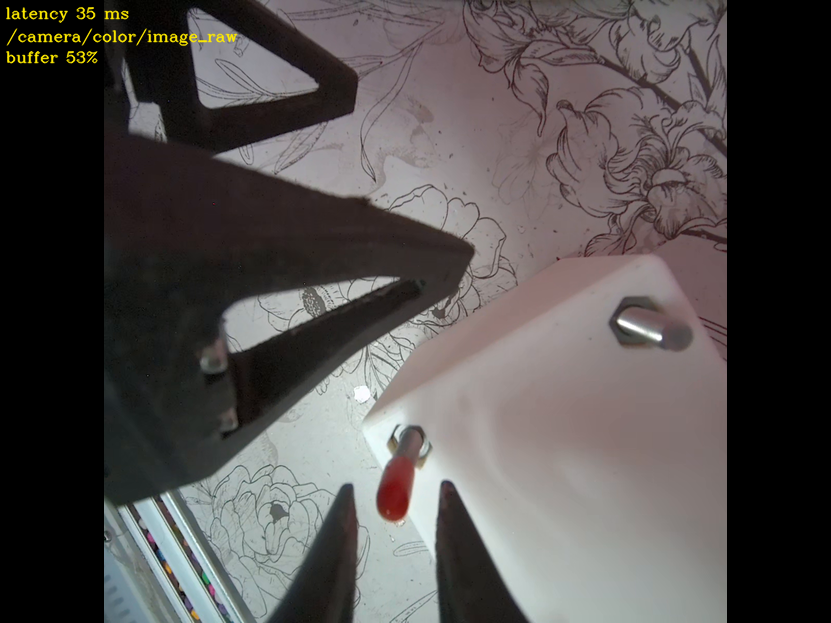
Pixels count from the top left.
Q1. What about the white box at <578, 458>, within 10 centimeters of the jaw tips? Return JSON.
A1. {"estimate": true}

